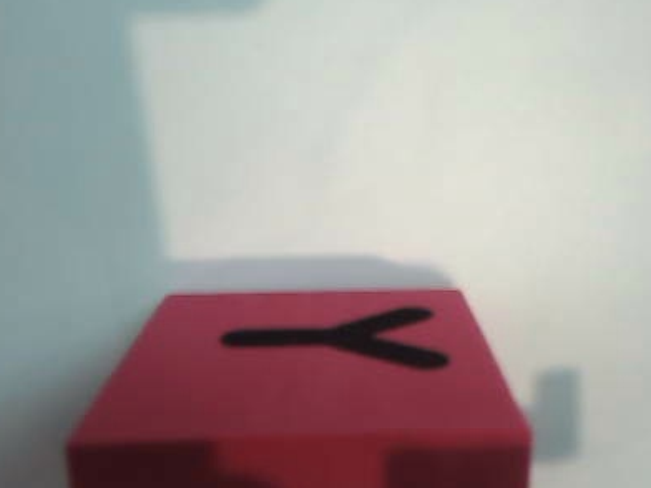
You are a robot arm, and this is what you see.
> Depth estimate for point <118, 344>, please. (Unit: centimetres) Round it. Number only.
13
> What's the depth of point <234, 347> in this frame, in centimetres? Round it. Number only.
11
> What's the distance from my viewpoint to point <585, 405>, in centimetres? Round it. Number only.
14
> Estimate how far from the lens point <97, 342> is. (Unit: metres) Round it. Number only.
0.13
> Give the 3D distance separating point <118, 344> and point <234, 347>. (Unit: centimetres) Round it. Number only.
4
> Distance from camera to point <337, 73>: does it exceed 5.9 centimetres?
Yes.
